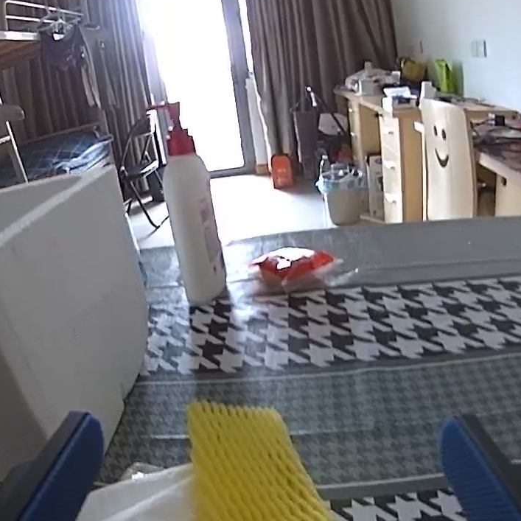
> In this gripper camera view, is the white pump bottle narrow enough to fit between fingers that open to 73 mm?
yes
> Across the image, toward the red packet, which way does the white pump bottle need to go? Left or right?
right
